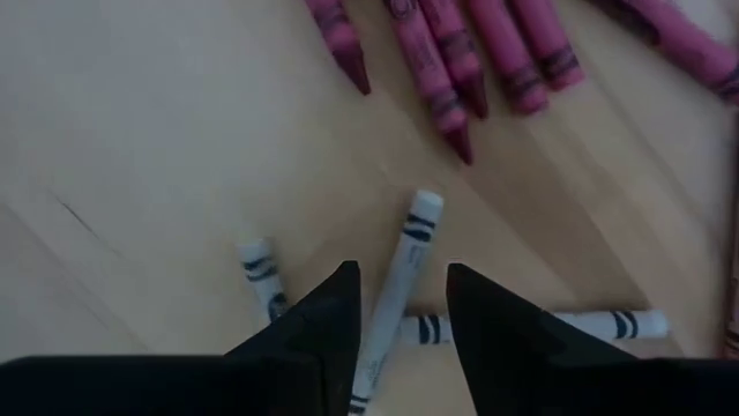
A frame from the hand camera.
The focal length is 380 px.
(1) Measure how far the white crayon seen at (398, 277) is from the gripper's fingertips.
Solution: approx 0.8cm
